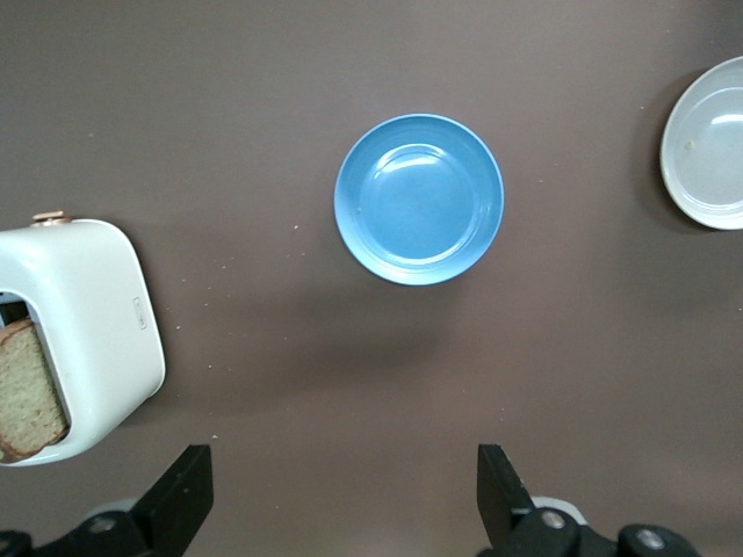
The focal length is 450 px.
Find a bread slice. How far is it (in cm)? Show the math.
Position in the image: (31, 412)
Edges: (34, 326), (34, 454)
Apparent size = 454 − 326 = 128 px
Actual size ≈ 11.0 cm
Depth = focal length × actual size / apparent size = 450 × 11.0 / 128 = 38.7 cm
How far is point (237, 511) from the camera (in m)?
0.63
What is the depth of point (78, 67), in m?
0.51
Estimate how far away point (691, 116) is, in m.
0.53
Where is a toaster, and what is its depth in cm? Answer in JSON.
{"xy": [76, 275], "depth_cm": 42.6}
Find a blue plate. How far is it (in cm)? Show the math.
Position in the image: (419, 186)
Edges: (334, 200), (503, 200)
Apparent size = 503 − 334 = 169 px
Actual size ≈ 19.7 cm
Depth = focal length × actual size / apparent size = 450 × 19.7 / 169 = 52.5 cm
